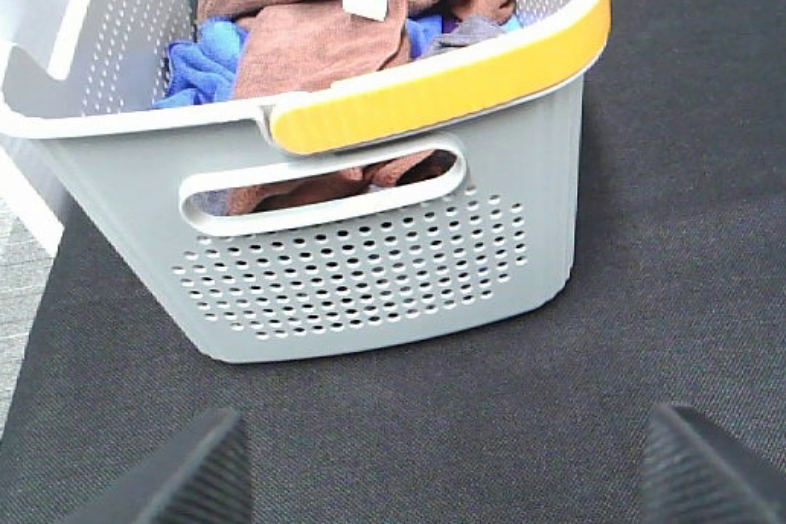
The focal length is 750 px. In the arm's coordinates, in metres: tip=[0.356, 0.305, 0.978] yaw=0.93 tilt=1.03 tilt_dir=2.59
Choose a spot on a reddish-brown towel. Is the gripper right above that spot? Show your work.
Reddish-brown towel: pixel (326, 23)
Going straight down, the gripper lands: below the image
Offset right in the image ~ -0.093 m
Offset up in the image ~ 0.359 m
Image right, in the arm's axes = (cos(yaw), sin(yaw)) = (cos(0.93), sin(0.93)) = (0.598, 0.802)
Image up, in the arm's axes = (-sin(yaw), cos(yaw)) = (-0.802, 0.598)
Move = offset right * image right + offset up * image up = -0.093 * (0.598, 0.802) + 0.359 * (-0.802, 0.598) = (-0.344, 0.140) m
Target = tip + move = (0.356, 0.305) + (-0.344, 0.140) = (0.012, 0.445) m
Length of the move = sqrt((-0.344)**2 + 0.140**2) = 0.371 m
Lined up (within 0.02 m)? 0.371 >= 0.02, so no
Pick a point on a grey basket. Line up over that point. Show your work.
Grey basket: pixel (387, 252)
Going straight down, the gripper lands: below the image
Offset right in the image ~ -0.048 m
Offset up in the image ~ 0.179 m
Image right, in the arm's axes = (cos(yaw), sin(yaw)) = (cos(0.93), sin(0.93)) = (0.598, 0.802)
Image up, in the arm's axes = (-sin(yaw), cos(yaw)) = (-0.802, 0.598)
Move = offset right * image right + offset up * image up = -0.048 * (0.598, 0.802) + 0.179 * (-0.802, 0.598) = (-0.172, 0.069) m
Target = tip + move = (0.356, 0.305) + (-0.172, 0.069) = (0.184, 0.374) m
Length of the move = sqrt((-0.172)**2 + 0.069**2) = 0.185 m
Lined up to begin with (within 0.02 m)? 0.185 >= 0.02, so no
